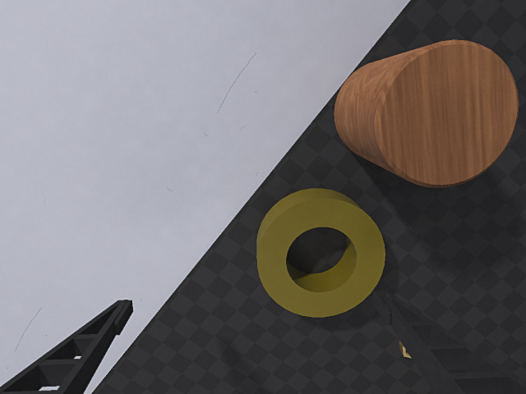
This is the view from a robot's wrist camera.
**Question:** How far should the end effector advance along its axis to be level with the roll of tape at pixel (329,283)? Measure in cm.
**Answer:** 3.3 centimetres

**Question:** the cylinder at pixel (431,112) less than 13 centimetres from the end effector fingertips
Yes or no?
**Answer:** yes

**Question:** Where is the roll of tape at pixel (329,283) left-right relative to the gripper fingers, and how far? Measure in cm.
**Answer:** right by 3.7 centimetres

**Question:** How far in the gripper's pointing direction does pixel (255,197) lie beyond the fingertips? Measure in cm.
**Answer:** 4.5 centimetres

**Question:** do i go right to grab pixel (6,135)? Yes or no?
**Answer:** no

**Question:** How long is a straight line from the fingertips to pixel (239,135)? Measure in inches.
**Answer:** 3.0 inches

